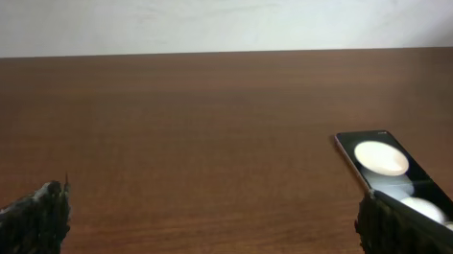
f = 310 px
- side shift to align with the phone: Right by 18.5 cm.
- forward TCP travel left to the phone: 19.3 cm.
